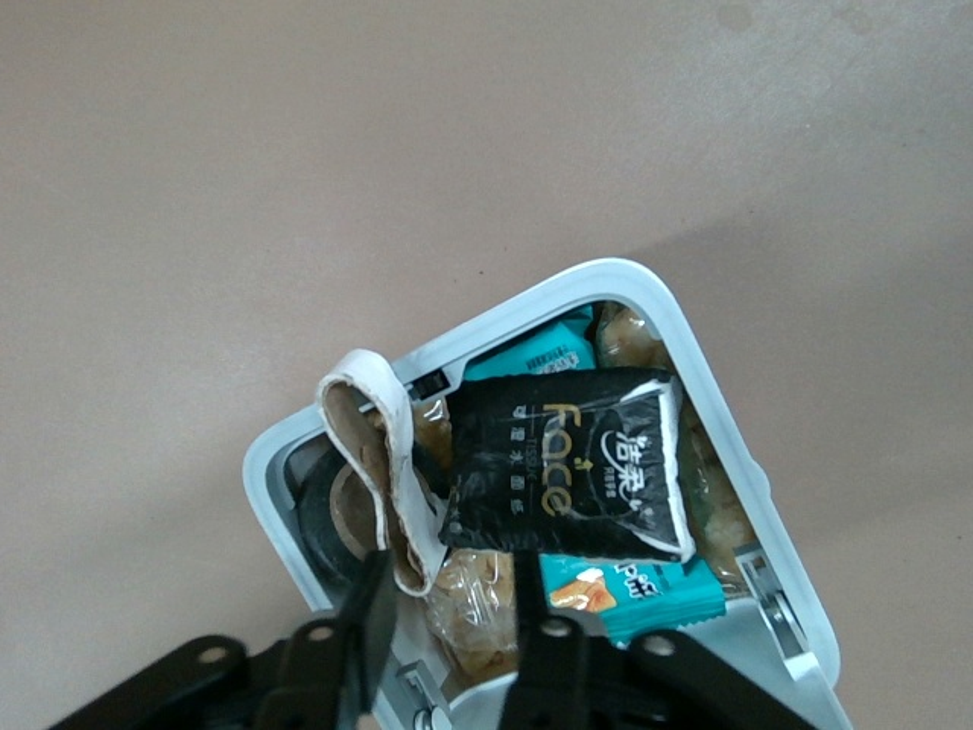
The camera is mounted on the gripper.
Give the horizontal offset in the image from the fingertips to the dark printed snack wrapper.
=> right 0.032 m
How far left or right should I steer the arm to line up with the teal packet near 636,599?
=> right 0.058 m
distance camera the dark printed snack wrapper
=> about 0.163 m
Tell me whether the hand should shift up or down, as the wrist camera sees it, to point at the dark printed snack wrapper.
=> up
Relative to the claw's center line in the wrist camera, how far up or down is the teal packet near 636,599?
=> down 0.017 m
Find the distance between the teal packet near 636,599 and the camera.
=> about 0.187 m
